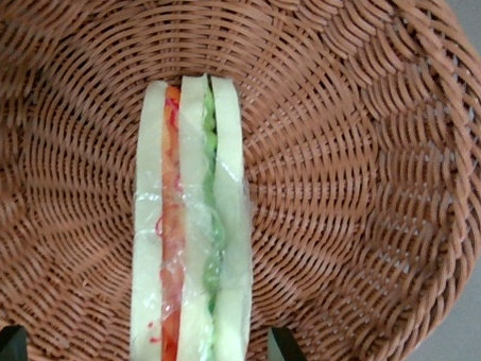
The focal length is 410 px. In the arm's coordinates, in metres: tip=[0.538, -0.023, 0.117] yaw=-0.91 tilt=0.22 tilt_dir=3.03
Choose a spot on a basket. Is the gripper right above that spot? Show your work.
Basket: at (354, 67)
Spot straight below the gripper: (150, 332)
Gap right in the image ≈ 0.089 m
Gap up in the image ≈ 0.098 m
Image right, in the arm's axes = (cos(yaw), sin(yaw)) = (cos(-0.91), sin(-0.91)) = (0.614, -0.790)
Image up, in the arm's axes = (-sin(yaw), cos(yaw)) = (0.790, 0.614)
Move = gap right × image right + gap up × image up = 0.089 × (0.614, -0.790) + 0.098 × (0.790, 0.614) = (0.132, -0.010) m
Target = tip + move = (0.538, -0.023) + (0.132, -0.010) = (0.670, -0.033) m
Length of the move = √(0.132² + (-0.010)²) = 0.132 m
Lined up (within 0.02 m)? 0.132 ≥ 0.02, so no
